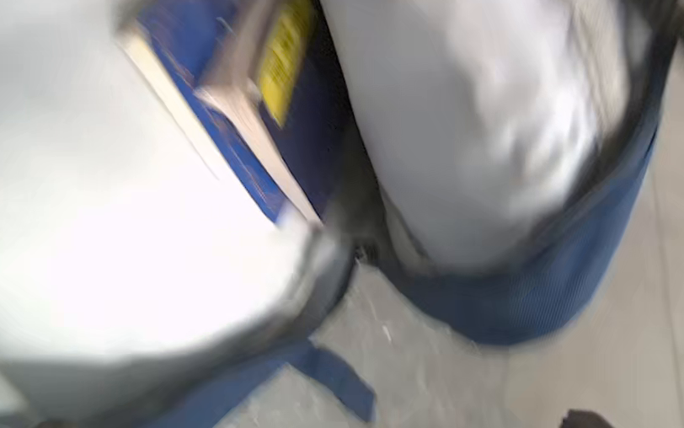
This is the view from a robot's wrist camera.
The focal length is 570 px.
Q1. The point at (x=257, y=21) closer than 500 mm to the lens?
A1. Yes.

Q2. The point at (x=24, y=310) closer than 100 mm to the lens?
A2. No.

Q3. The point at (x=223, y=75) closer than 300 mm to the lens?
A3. Yes.

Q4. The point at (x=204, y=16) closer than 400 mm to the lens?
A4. Yes.

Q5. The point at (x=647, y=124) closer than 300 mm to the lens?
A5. Yes.

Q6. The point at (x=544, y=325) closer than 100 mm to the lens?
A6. No.

